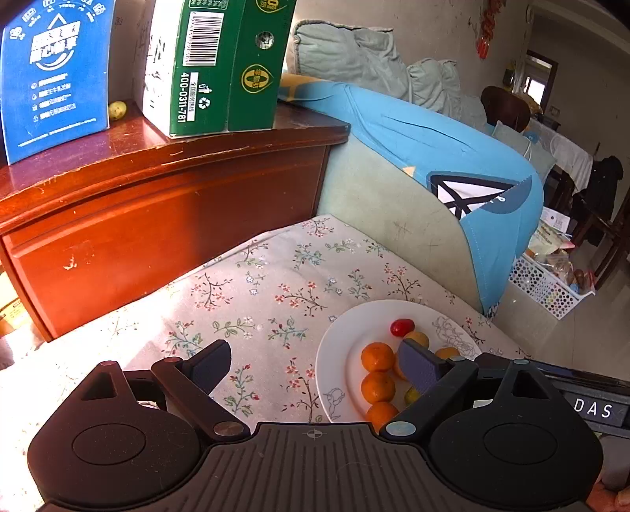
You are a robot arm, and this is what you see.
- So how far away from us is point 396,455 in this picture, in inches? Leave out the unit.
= 1.9
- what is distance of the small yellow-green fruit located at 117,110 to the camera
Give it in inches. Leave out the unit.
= 10.6
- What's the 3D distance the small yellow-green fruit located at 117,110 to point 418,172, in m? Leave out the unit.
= 0.408
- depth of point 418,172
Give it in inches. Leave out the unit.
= 14.1
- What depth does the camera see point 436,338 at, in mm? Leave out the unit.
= 323
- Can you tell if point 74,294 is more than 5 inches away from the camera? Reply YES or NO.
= YES.
